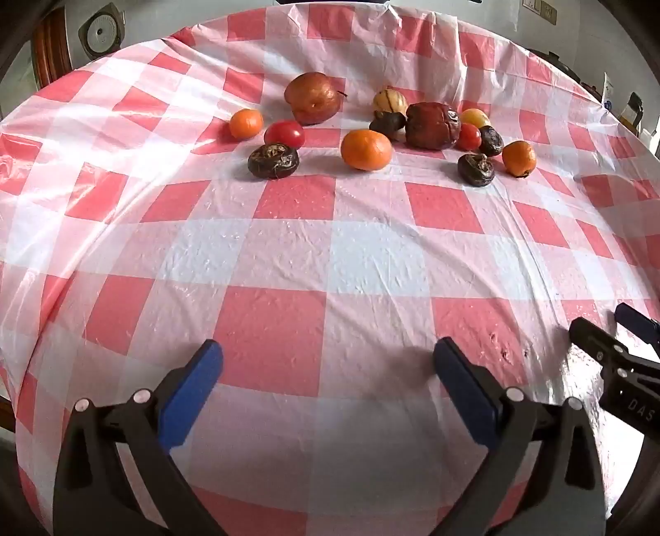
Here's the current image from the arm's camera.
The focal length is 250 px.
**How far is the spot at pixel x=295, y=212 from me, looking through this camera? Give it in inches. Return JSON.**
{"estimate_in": 6.9}

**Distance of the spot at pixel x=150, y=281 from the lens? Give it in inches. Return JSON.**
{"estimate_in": 5.5}

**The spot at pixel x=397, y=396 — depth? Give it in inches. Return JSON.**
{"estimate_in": 4.0}

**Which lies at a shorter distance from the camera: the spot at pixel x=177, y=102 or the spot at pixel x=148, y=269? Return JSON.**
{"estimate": "spot at pixel x=148, y=269"}

